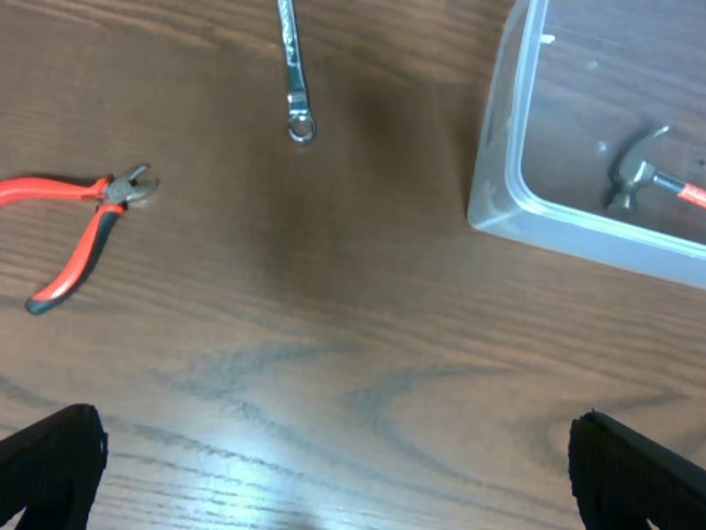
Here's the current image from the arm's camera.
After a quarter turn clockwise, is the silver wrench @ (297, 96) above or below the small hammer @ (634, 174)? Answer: above
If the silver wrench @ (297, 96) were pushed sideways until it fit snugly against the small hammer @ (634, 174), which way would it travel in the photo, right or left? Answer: right
